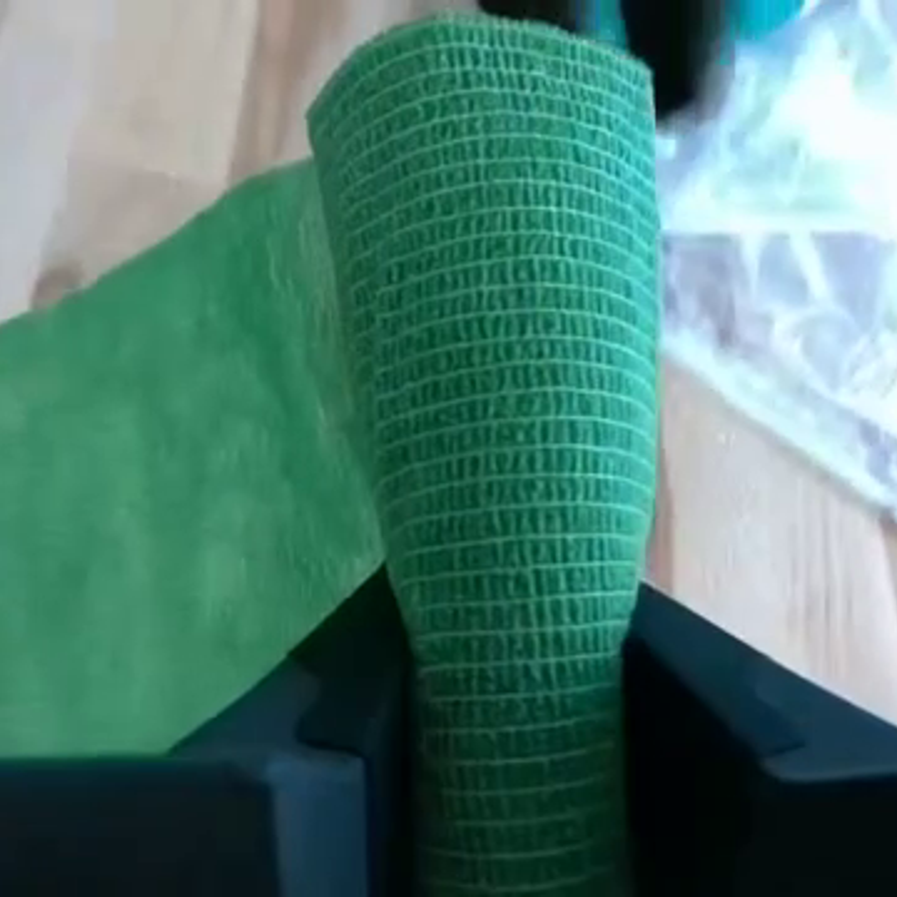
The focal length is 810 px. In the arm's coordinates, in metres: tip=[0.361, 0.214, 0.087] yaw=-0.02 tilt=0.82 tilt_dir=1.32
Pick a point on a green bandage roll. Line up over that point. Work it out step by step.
Green bandage roll: pixel (497, 374)
Where the gripper would land: (507, 588)
Offset right in the image ≈ -0.012 m
Offset up in the image ≈ 0.011 m
Image right, in the arm's axes = (cos(yaw), sin(yaw)) = (cos(-0.02), sin(-0.02)) = (1.000, -0.020)
Image up, in the arm's axes = (-sin(yaw), cos(yaw)) = (0.020, 1.000)
Move = offset right × image right + offset up × image up = -0.012 × (1.000, -0.020) + 0.011 × (0.020, 1.000) = (-0.012, 0.011) m
New position = tip + move = (0.361, 0.214) + (-0.012, 0.011) = (0.349, 0.225) m
Distance to move = √((-0.012)² + 0.011²) = 0.016 m
Already lined up (within 0.02 m)? 0.016 < 0.02, so yes
